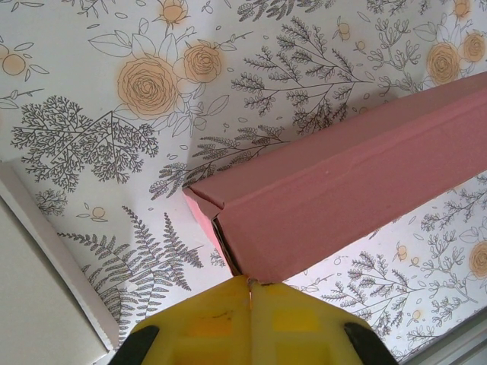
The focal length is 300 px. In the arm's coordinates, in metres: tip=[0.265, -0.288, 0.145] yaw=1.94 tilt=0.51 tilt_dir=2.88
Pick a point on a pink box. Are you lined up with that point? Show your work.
Pink box: at (342, 182)
Where the gripper would land: (195, 222)
Error right in the image ~ 0.034 m
Error up in the image ~ 0.033 m
Image right, in the arm's axes = (cos(yaw), sin(yaw)) = (cos(1.94), sin(1.94)) = (-0.361, 0.933)
Image up, in the arm's axes = (-sin(yaw), cos(yaw)) = (-0.933, -0.361)
Move = error right * image right + error up * image up = 0.034 * (-0.361, 0.933) + 0.033 * (-0.933, -0.361) = (-0.043, 0.020) m
Goal = tip + move = (0.265, -0.288) + (-0.043, 0.020) = (0.222, -0.268) m
Distance to move = sqrt((-0.043)**2 + 0.020**2) = 0.047 m
Lined up (within 0.02 m)? 0.047 >= 0.02, so no
